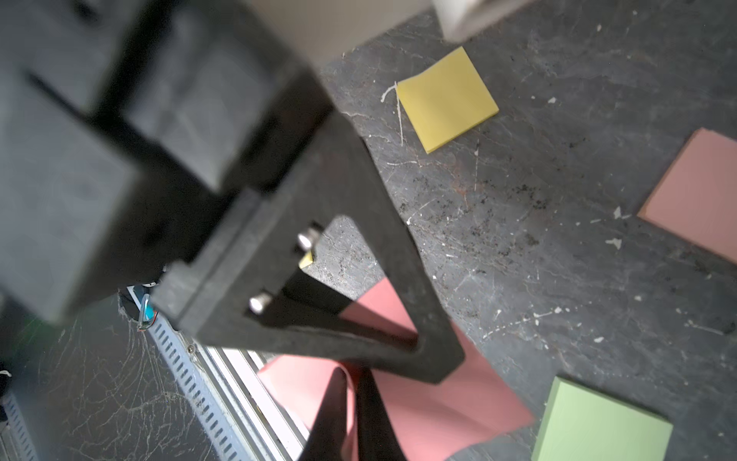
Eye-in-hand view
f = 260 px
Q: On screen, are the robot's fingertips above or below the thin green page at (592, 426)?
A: above
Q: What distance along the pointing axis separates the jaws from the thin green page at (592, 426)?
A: 2.6 inches
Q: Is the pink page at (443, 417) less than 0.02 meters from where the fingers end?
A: no
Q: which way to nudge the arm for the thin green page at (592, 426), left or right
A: right
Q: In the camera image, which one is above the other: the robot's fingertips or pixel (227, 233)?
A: pixel (227, 233)
